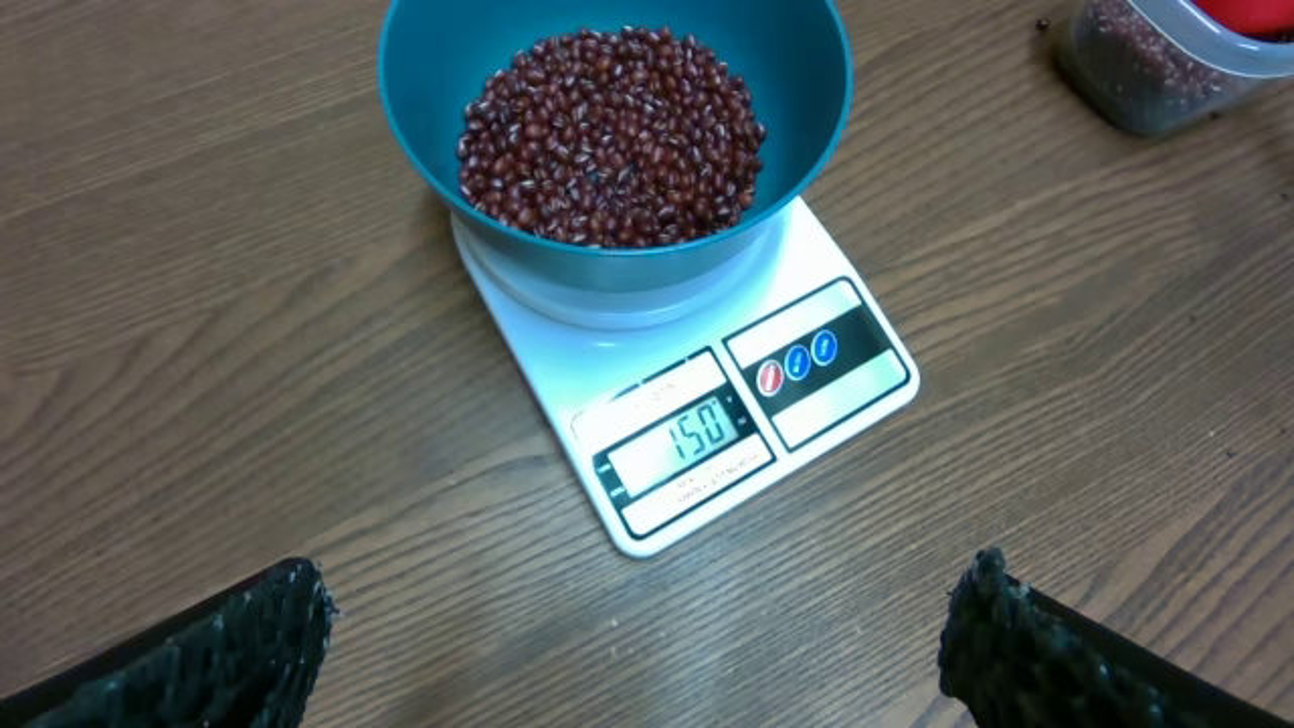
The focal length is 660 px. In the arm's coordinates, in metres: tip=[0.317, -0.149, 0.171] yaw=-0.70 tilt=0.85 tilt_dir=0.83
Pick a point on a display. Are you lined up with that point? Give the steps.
Display: pixel (692, 433)
Spot straight below the gripper: (621, 623)
Error right in the picture ≈ 0.027 m
Error up in the picture ≈ 0.072 m
Picture right, in the arm's axes = (cos(yaw), sin(yaw)) = (cos(-0.70), sin(-0.70)) = (0.765, -0.644)
Picture up, in the arm's axes = (-sin(yaw), cos(yaw)) = (0.644, 0.765)
Move = error right × picture right + error up × picture up = 0.027 × (0.765, -0.644) + 0.072 × (0.644, 0.765) = (0.067, 0.038) m
Target = tip + move = (0.317, -0.149) + (0.067, 0.038) = (0.384, -0.111) m
Length of the move = √(0.067² + 0.038²) = 0.077 m
Lined up (within 0.02 m)? 0.077 ≥ 0.02, so no
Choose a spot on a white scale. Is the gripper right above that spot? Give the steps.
White scale: pixel (542, 350)
Spot straight below the gripper: (621, 623)
Error right in the picture ≈ -0.036 m
Error up in the picture ≈ 0.105 m
Picture right, in the arm's axes = (cos(yaw), sin(yaw)) = (cos(-0.70), sin(-0.70)) = (0.765, -0.644)
Picture up, in the arm's axes = (-sin(yaw), cos(yaw)) = (0.644, 0.765)
Move = error right × picture right + error up × picture up = -0.036 × (0.765, -0.644) + 0.105 × (0.644, 0.765) = (0.040, 0.104) m
Target = tip + move = (0.317, -0.149) + (0.040, 0.104) = (0.357, -0.045) m
Length of the move = √(0.040² + 0.104²) = 0.111 m
Lined up (within 0.02 m)? 0.111 ≥ 0.02, so no
